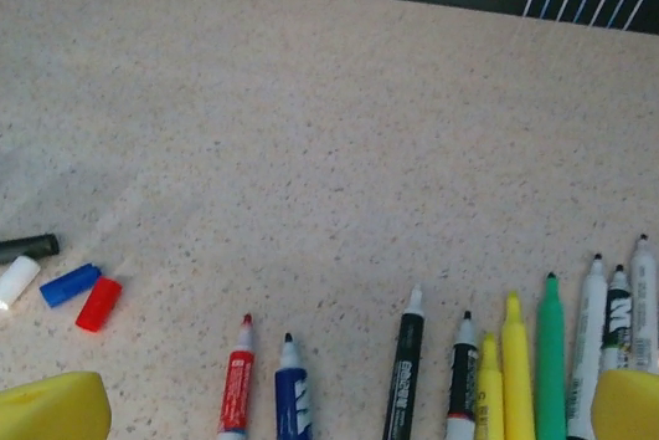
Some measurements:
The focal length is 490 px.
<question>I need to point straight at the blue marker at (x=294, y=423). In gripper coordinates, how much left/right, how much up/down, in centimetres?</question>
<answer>2.7 centimetres to the left, then 13.7 centimetres down</answer>
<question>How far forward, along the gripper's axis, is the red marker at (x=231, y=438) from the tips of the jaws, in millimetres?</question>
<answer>108 millimetres</answer>
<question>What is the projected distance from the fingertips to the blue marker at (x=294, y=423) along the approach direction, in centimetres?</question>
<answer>11.1 centimetres</answer>
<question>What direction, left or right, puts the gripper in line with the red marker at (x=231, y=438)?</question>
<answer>left</answer>
